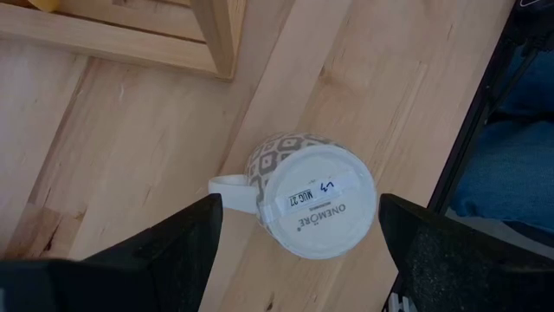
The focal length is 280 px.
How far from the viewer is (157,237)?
0.07 meters

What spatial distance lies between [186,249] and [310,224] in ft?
0.31

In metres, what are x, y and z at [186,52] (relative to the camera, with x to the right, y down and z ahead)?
(-0.071, -0.082, 0.215)

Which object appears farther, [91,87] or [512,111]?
[512,111]

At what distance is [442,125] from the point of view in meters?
0.27

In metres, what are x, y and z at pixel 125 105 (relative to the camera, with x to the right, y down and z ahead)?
(-0.130, -0.045, 0.235)

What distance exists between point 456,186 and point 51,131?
368 millimetres

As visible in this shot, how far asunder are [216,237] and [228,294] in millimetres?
184

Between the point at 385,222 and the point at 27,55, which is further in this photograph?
the point at 27,55

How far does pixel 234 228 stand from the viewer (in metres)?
0.25

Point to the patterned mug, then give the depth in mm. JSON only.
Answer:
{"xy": [316, 204], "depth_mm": 156}

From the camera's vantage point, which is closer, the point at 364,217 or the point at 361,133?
the point at 364,217

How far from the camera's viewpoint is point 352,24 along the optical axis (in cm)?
25.5

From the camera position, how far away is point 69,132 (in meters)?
0.23

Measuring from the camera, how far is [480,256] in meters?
0.06

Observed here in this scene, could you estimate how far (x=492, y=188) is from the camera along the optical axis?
462mm

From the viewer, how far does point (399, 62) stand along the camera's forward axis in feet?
0.86

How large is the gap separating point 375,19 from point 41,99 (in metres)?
0.30
